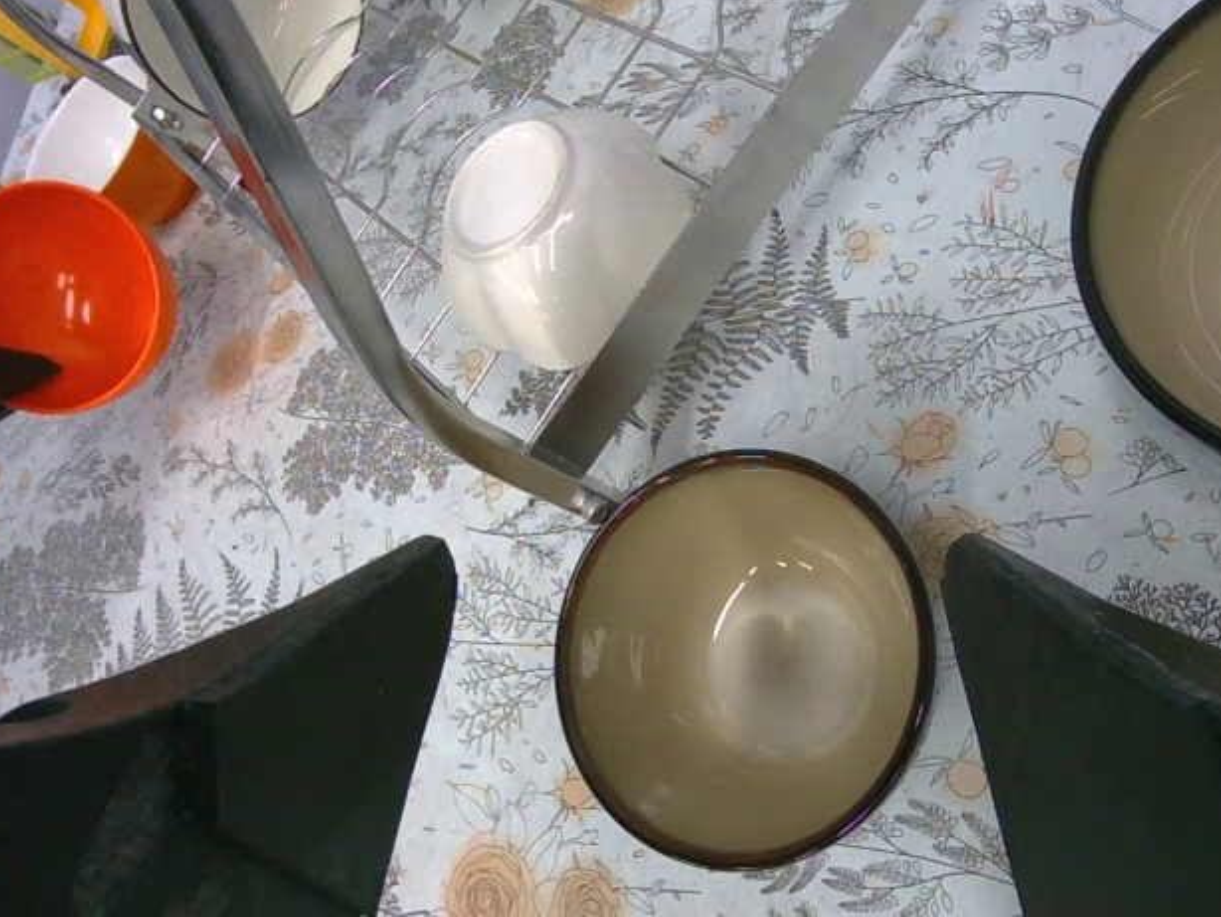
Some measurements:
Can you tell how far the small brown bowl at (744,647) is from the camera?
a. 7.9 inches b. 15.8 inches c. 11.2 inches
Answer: c.
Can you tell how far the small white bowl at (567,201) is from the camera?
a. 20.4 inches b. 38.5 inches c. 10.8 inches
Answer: c.
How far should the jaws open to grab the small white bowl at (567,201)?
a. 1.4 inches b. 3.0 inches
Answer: b.
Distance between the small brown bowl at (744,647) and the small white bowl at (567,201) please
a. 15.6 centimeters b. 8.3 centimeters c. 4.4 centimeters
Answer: a.
